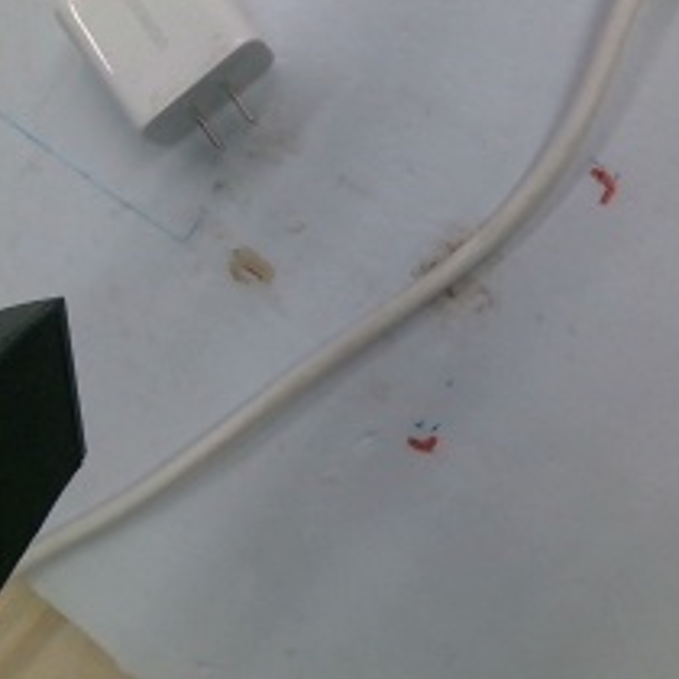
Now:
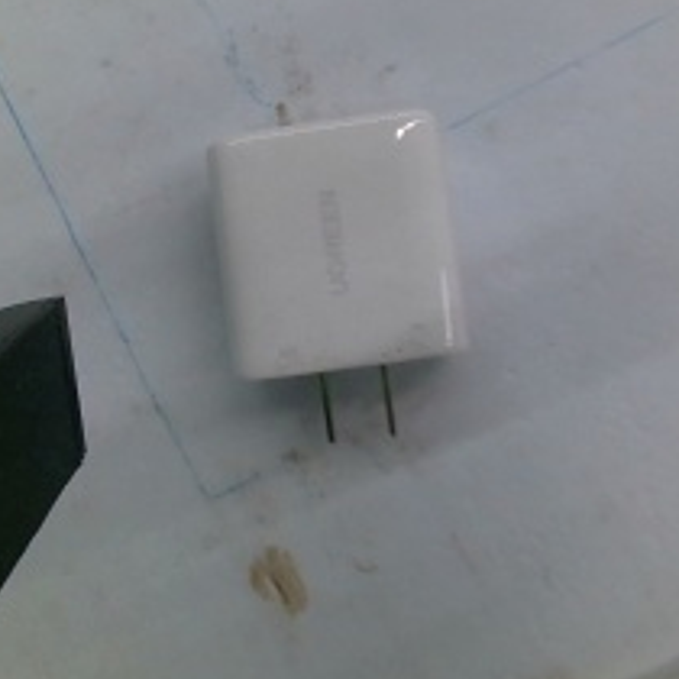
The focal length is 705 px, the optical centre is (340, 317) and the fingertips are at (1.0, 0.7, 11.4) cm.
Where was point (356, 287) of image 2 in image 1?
[171, 37]
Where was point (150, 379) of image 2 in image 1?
[112, 190]
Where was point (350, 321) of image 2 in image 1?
[180, 59]
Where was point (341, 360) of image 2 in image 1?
[185, 83]
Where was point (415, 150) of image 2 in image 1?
out of view
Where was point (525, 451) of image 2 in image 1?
[356, 99]
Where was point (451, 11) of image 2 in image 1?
out of view
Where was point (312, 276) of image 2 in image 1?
[145, 47]
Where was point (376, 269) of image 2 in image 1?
[176, 19]
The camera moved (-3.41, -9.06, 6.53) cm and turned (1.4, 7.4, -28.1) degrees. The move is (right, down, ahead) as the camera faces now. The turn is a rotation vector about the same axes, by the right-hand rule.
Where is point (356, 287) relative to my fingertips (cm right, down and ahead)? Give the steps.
In image 1: (171, 37)
Lens distortion: small
Corrected for the turn = (171, 37) rotated by (-1.4, -7.4, 28.1) degrees = (230, -20)
Shift in y = -20 - 287 = -307 px
Pixels from centre = -20 - 317 = -337 px
Depth = (focal length * move down - pixels from centre * move ahead) / shift = (705 * (-9.06) - (-337) * 6.53) / (-307) = (-6387.3 - (-2200.61)) / (-307) = -4186.69 / (-307) = 13.6 cm
Right of the camera = (x - centre x) * depth / focal length = (356 - 340) * 13.6 / 705 = 0.3 cm
Down from the camera = (y - centre y) * depth / focal length = (287 - 317) * 13.6 / 705 = -0.6 cm
From the fingertips = (right, down, depth) - fingertips = (0.3, -0.6, 13.6) - (1.0, 0.7, 11.4) = (-0.7, -1.3, 2.2) cm
Between the fingers? no
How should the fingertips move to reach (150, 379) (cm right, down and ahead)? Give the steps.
In image 1: (112, 190)
Lens distortion: small
Corrected for the turn = (112, 190) rotated by (-1.4, -7.4, 28.1) degrees = (100, 84)
Shift in y = 84 - 379 = -295 px
Pixels from centre = 84 - 317 = -233 px
Depth = (focal length * move down - pixels from centre * move ahead) / shift = (705 * (-9.06) - (-233) * 6.53) / (-295) = (-6387.3 - (-1521.49)) / (-295) = -4865.81 / (-295) = 16.5 cm
Right of the camera = (x - centre x) * depth / focal length = (150 - 340) * 16.5 / 705 = -4.4 cm
Down from the camera = (y - centre y) * depth / focal length = (379 - 317) * 16.5 / 705 = 1.5 cm
From the fingertips = (right, down, depth) - fingertips = (-4.4, 1.5, 16.5) - (1.0, 0.7, 11.4) = (-5.4, 0.8, 5.1) cm
Between the fingers? no
